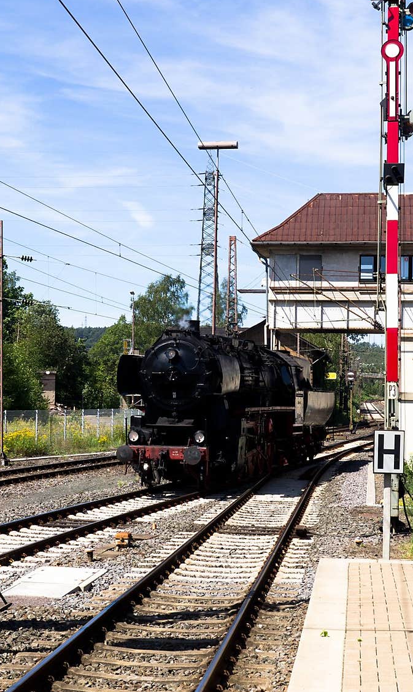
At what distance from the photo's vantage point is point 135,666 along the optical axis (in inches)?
270

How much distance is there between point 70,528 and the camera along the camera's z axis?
1348cm

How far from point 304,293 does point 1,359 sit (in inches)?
542

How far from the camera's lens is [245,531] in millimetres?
13745

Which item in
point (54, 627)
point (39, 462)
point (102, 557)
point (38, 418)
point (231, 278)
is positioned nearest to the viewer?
point (54, 627)

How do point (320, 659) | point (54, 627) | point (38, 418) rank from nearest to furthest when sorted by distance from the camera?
point (320, 659) → point (54, 627) → point (38, 418)

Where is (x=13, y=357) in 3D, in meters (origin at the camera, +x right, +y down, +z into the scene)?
(-9.62, 0.55, 44.40)

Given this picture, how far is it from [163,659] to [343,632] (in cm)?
147

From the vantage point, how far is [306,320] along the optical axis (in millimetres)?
35227

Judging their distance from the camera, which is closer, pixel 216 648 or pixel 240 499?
pixel 216 648

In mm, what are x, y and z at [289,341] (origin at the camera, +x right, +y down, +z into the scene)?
(3990, -236, 42673)

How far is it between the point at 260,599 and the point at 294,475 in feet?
49.0

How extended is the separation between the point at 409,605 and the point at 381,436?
2767 millimetres

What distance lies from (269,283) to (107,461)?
13.1 meters

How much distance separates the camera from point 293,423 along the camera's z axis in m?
24.8

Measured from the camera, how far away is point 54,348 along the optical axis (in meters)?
79.0

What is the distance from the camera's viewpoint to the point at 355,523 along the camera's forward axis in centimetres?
1444

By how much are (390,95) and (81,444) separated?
1000 inches

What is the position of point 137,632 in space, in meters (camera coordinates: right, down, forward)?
(-0.61, 2.52, 7.84)

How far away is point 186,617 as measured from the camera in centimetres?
841

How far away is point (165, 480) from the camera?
2172cm

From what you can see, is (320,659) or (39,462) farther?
(39,462)

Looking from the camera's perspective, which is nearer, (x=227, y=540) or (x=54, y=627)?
(x=54, y=627)
